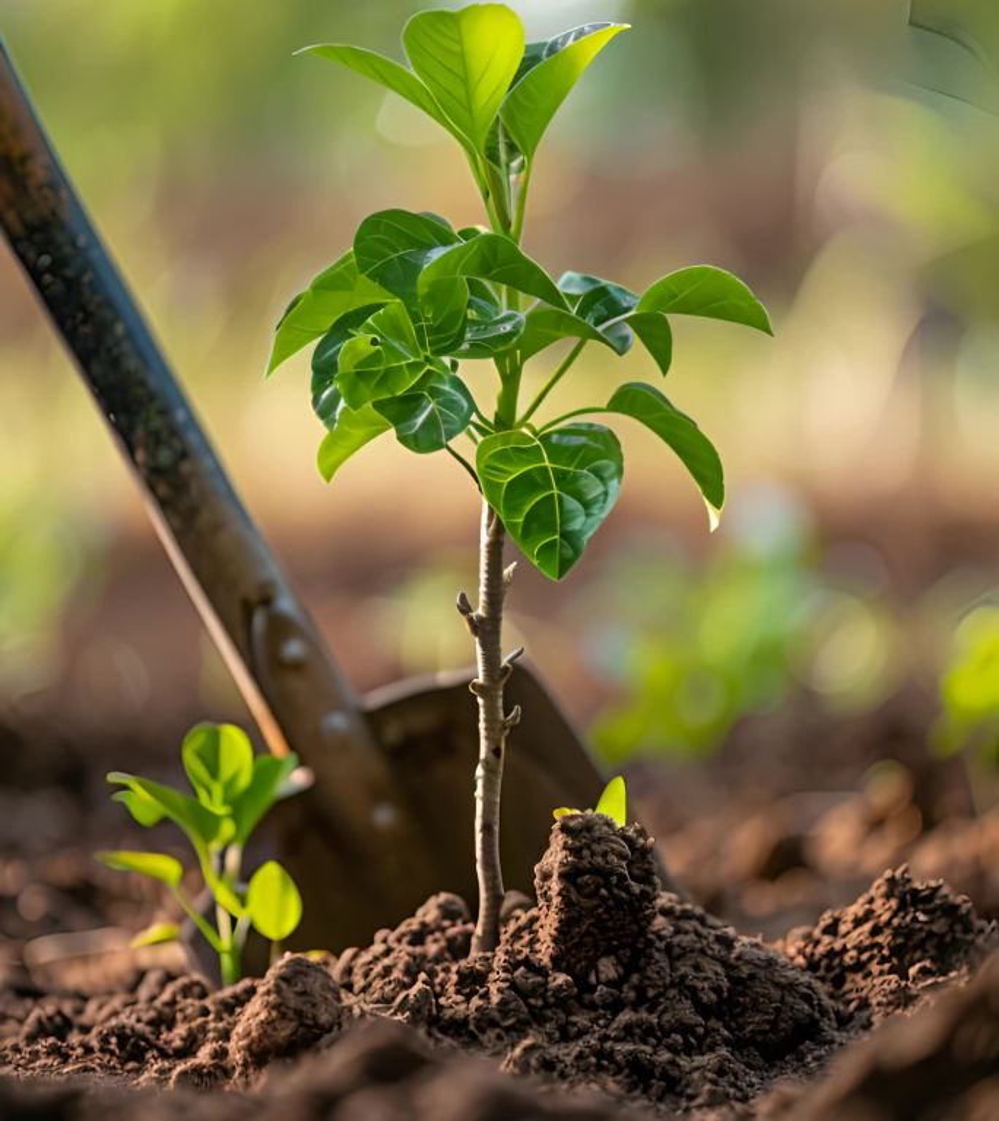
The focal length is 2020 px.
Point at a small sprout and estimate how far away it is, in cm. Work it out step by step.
Location: (216, 841)
Opposite edges: (205, 724), (231, 981)
Size in the image = sqrt((231 - 205)^2 + (981 - 724)^2) = 258 px
True size: about 13.8 cm
Depth = focal length * true size / size in the image = 2020 * 13.8 / 258 = 108.0 cm
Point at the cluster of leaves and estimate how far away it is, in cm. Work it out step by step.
Location: (492, 302)
Opposite edges: (427, 13), (558, 578)
Size in the image = sqrt((558 - 427)^2 + (578 - 13)^2) = 580 px
True size: about 24.7 cm
Depth = focal length * true size / size in the image = 2020 * 24.7 / 580 = 86.0 cm
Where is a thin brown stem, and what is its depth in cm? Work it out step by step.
Location: (490, 730)
Opposite edges: (490, 507), (490, 949)
Size in the image = 949 - 507 = 442 px
True size: about 20.2 cm
Depth = focal length * true size / size in the image = 2020 * 20.2 / 442 = 92.3 cm
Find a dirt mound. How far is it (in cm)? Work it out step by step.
Location: (603, 984)
Opposite edges: (341, 958), (831, 1023)
Size in the image = sqrt((831 - 341)^2 + (1023 - 958)^2) = 494 px
True size: about 22.2 cm
Depth = focal length * true size / size in the image = 2020 * 22.2 / 494 = 90.8 cm
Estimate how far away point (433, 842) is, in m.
1.183
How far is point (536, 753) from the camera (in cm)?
117.2
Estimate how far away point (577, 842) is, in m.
0.917
